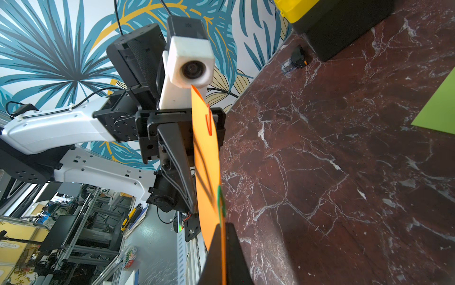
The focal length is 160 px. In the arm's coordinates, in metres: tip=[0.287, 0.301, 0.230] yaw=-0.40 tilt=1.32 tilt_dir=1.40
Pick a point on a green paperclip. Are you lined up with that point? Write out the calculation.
Green paperclip: at (221, 202)
Going straight down, the gripper lands at: (335, 274)
Gap right in the picture ≈ 0.013 m (as if seen from straight overhead; perspective puts the point's pixel left of the landing spot)
Gap up in the picture ≈ 0.008 m
Picture right, in the arm's axes = (cos(yaw), sin(yaw)) = (cos(-0.40), sin(-0.40)) = (0.921, -0.389)
Picture up, in the arm's axes = (-sin(yaw), cos(yaw)) = (0.389, 0.921)
Move = gap right × picture right + gap up × picture up = 0.013 × (0.921, -0.389) + 0.008 × (0.389, 0.921) = (0.015, 0.002) m
Target = tip + move = (0.287, 0.301) + (0.015, 0.002) = (0.302, 0.303) m
Distance to move = √(0.015² + 0.002²) = 0.015 m
Lined up (within 0.02 m)? 0.015 < 0.02, so yes
